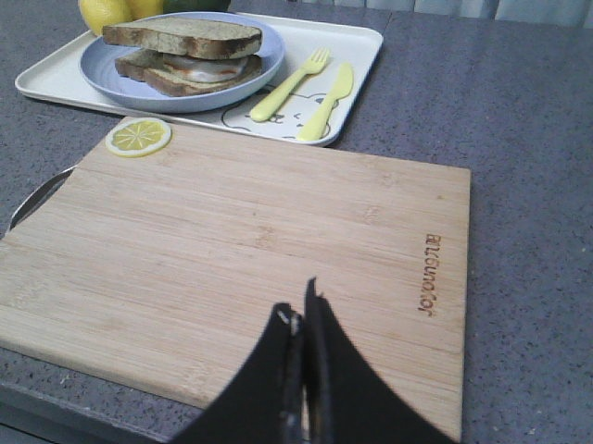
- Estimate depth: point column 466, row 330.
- about 11.7in
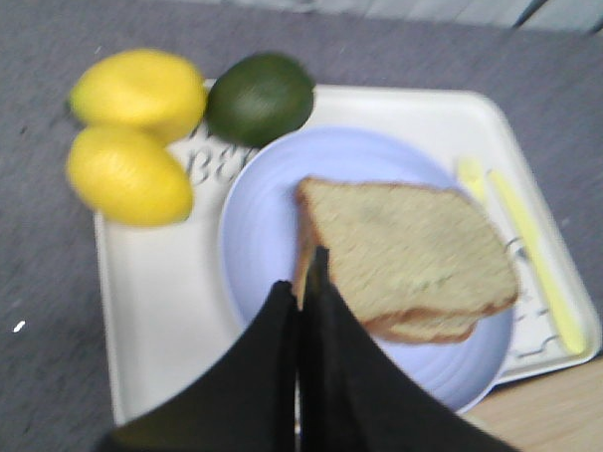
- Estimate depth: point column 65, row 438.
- about 10.7in
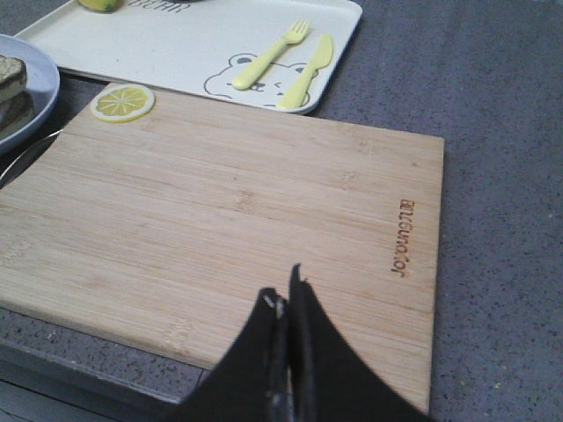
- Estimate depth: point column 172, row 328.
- about 10.2in
